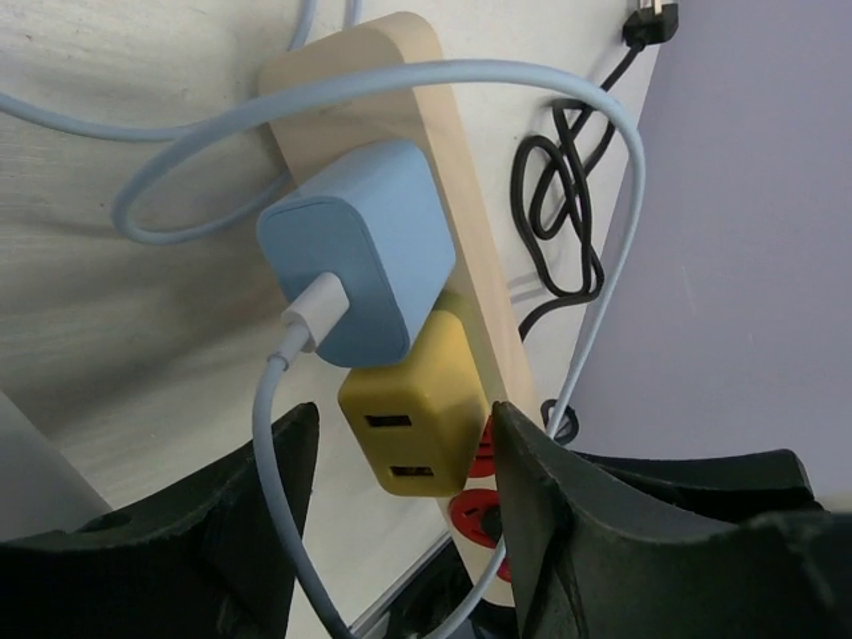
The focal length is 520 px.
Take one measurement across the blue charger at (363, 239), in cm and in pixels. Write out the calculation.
Physical span ~ 4.2 cm
Edges: (323, 170), (417, 334)
Span in pixels = sqrt((417 - 323)**2 + (334 - 170)**2) = 189 px
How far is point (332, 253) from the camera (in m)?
0.108
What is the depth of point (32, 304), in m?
0.118
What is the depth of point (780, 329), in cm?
54.7
